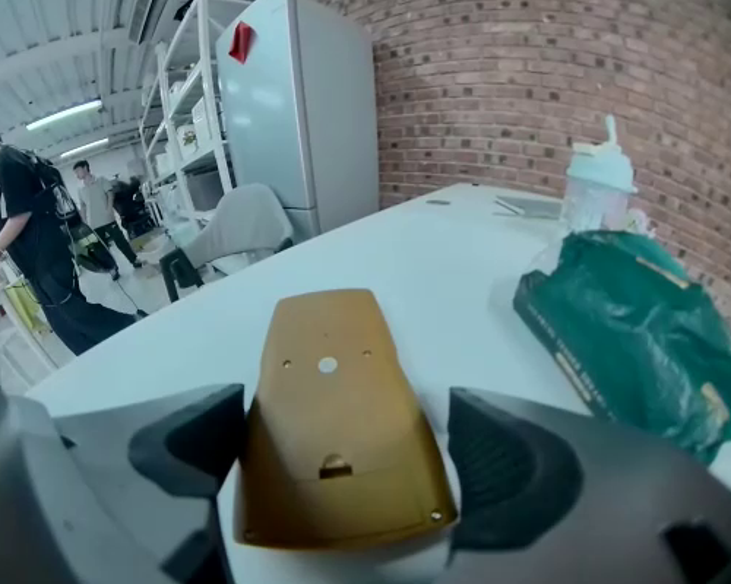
whats closer to the camera the point at 278,121 or the point at 455,137 point at 278,121
whats closer to the camera the point at 309,159 or the point at 497,269 point at 497,269
whats closer to the camera the point at 199,187 or the point at 459,358 point at 459,358
Give me the depth of the point at 161,345. In centimetres, please. 13.7
